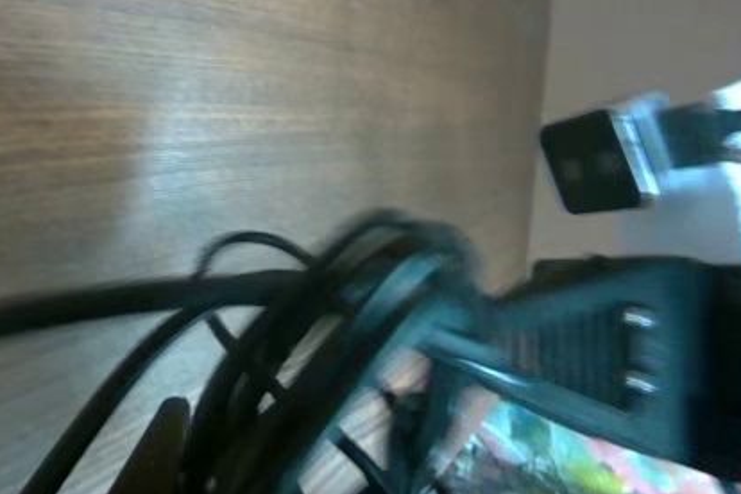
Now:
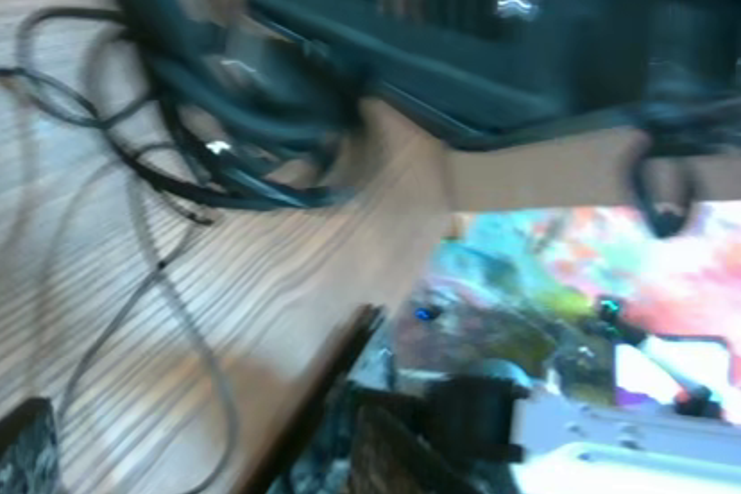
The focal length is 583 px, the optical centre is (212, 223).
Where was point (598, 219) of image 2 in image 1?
hidden
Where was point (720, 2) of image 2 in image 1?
moved
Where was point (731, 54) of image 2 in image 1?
moved
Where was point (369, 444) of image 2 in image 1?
on the gripper
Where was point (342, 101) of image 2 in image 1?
moved
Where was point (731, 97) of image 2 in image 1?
moved
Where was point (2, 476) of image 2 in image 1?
on the gripper
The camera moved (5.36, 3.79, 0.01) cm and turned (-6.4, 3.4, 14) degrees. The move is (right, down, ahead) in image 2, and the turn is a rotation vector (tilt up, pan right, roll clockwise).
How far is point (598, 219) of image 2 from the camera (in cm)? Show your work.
Match in image 1: hidden, so can't triangulate
Estimated depth: about 211.7 cm
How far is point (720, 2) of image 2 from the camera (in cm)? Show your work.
Match in image 1: it moved, so can't triangulate
Estimated depth: about 11.3 cm
